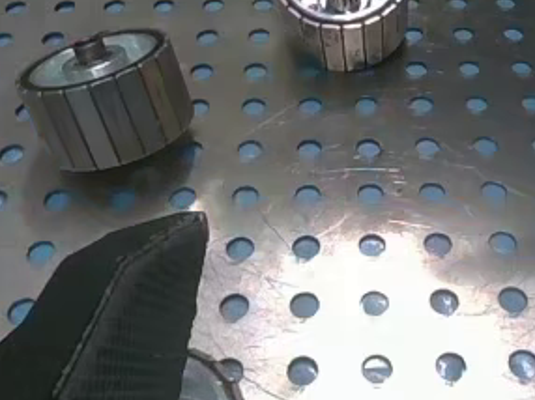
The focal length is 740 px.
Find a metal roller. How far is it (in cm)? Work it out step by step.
Location: (105, 100)
Endpoints: (37, 128), (179, 71)
Size in pixels = sqrt((179 - 37)^2 + (128 - 71)^2) = 153 px
Actual size: about 3.6 cm
Depth = focal length * actual size / size in pixels = 740 * 3.6 / 153 = 17.4 cm
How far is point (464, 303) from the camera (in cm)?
16.6
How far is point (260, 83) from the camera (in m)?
0.212
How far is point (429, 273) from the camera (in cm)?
17.1
